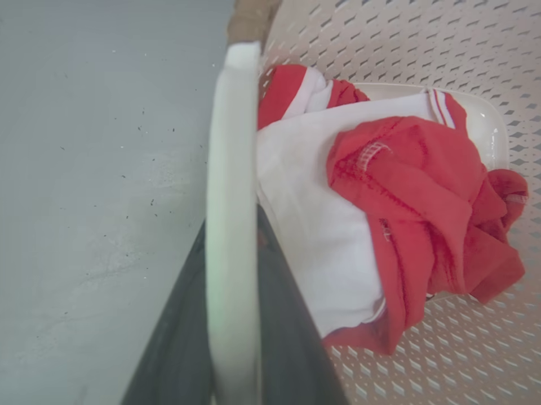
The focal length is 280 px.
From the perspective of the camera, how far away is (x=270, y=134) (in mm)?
170

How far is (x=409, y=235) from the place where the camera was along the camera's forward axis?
0.552 feet

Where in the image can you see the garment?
(390, 197)

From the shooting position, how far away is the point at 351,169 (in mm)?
159

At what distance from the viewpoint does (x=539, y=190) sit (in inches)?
9.97

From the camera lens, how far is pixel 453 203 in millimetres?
165

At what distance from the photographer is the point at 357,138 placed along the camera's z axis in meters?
0.160

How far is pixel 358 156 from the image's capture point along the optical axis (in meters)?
0.158

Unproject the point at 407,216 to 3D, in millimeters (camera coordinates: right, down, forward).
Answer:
(76, 8, 162)

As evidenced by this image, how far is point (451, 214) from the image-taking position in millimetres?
165
